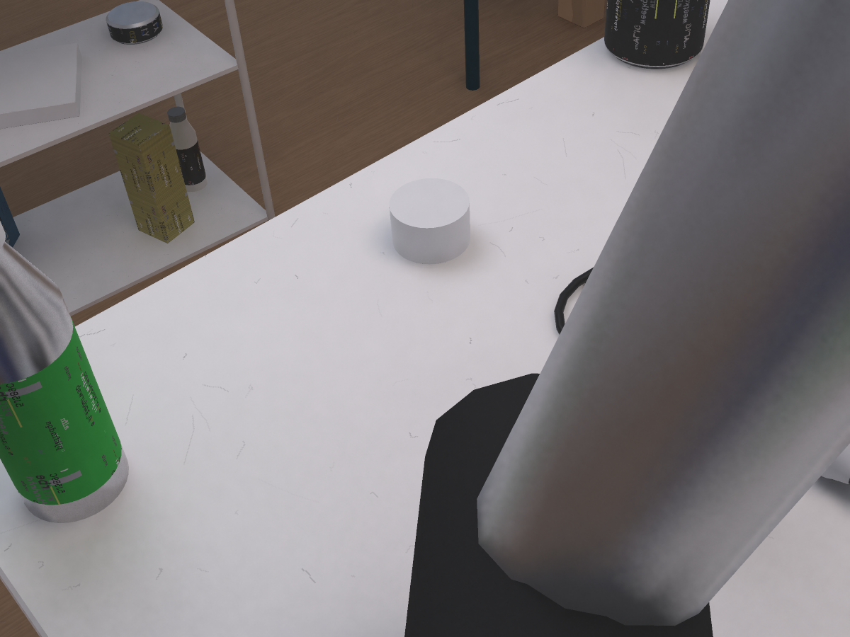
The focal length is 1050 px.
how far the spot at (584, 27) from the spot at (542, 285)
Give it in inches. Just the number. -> 69.5
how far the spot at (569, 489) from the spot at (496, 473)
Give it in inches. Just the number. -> 1.7
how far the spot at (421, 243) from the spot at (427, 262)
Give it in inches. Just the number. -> 0.6
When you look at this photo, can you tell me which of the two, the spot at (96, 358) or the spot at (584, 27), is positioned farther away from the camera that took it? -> spot at (584, 27)
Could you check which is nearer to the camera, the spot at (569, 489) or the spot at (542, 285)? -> spot at (569, 489)
